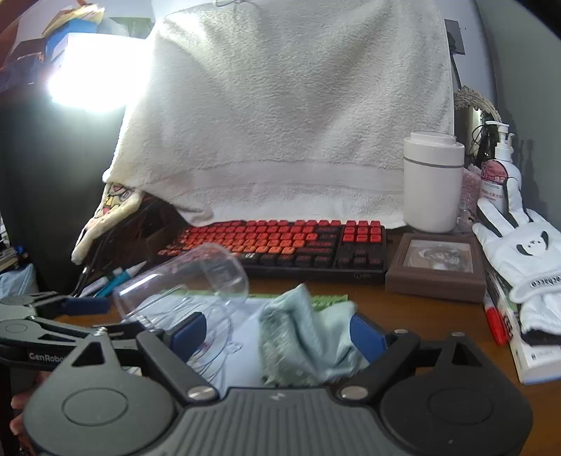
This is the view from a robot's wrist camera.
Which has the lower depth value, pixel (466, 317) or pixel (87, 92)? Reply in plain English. pixel (466, 317)
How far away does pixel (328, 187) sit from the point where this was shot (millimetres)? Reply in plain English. Depth: 385 millimetres.
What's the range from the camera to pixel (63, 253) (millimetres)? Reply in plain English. That's 345 millimetres.
